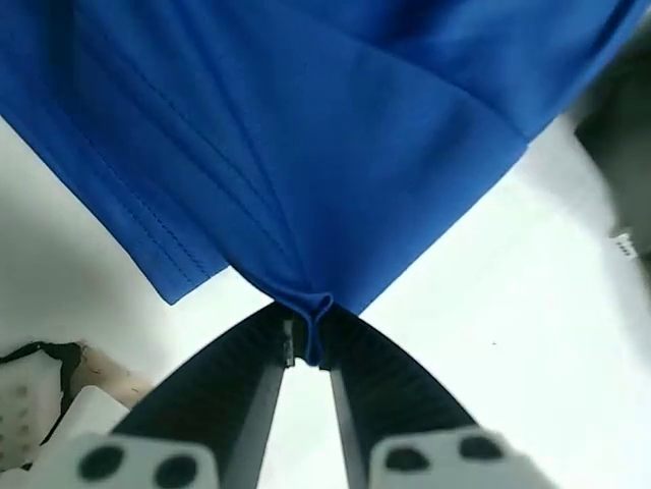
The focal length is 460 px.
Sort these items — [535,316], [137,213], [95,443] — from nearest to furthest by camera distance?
[95,443] → [137,213] → [535,316]

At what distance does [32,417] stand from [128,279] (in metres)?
0.06

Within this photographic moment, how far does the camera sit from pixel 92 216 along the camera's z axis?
6.27 inches

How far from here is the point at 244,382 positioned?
95 millimetres

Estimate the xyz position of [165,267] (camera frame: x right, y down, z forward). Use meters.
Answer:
(-0.052, 0.010, 0.157)

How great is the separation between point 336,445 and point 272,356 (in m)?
0.12

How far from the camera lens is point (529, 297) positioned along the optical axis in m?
0.18

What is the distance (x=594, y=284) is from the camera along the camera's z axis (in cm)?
18.5

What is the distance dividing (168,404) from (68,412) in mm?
120

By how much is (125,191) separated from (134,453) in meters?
0.10

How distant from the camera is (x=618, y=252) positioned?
0.18m

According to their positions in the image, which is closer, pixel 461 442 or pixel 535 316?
pixel 461 442

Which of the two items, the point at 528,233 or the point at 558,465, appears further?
the point at 558,465

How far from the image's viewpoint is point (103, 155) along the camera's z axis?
14.4 centimetres

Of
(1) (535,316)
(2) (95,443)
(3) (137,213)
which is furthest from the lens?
(1) (535,316)

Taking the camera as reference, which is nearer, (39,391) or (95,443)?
(95,443)

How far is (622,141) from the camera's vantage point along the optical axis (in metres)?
0.14

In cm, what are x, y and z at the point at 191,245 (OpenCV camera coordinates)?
(-4.3, 0.2, 15.4)

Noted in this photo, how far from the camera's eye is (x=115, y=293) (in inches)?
6.70

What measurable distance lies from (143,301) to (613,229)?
180 millimetres

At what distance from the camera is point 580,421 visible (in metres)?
0.21

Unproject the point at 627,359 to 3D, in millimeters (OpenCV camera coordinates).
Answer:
(133, 53, 200)

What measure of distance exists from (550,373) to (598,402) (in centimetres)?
3.2
